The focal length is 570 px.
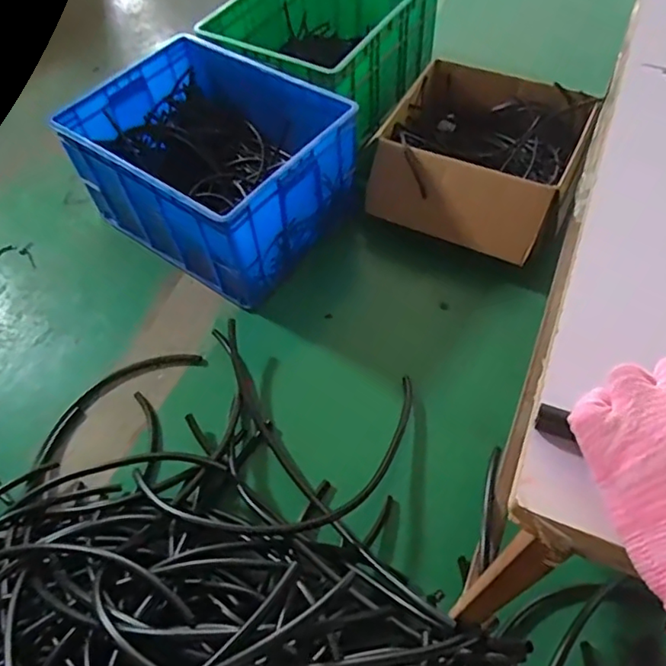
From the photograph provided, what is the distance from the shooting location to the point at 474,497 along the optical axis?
3.129 feet

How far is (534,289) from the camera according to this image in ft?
3.782

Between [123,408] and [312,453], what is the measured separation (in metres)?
0.362

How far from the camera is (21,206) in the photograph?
1.429 metres

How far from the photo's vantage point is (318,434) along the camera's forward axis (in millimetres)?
1081

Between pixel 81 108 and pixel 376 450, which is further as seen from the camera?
pixel 81 108

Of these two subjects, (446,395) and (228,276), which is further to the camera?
(228,276)

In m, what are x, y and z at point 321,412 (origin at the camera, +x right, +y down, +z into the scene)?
(-0.021, 0.155, 1.114)

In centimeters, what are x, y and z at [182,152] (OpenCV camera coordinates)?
(-35.2, -42.3, 134.2)

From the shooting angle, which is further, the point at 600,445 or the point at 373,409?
the point at 373,409

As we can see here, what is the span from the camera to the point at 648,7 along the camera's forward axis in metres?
0.526

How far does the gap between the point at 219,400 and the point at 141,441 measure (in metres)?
0.154

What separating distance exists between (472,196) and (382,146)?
218mm

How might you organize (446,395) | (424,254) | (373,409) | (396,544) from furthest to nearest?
(424,254)
(373,409)
(446,395)
(396,544)

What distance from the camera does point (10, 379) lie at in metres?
1.123

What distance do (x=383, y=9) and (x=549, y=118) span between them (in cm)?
64.0

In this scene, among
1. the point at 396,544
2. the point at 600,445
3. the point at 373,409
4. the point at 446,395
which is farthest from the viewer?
the point at 373,409

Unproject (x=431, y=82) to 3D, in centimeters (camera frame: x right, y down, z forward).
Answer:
(22.6, -57.2, 131.1)

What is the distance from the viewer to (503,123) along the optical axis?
1.321 m

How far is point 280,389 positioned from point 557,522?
859mm

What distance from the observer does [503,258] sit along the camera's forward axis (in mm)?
1145

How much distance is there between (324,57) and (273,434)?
1189mm

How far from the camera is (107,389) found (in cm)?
110.0
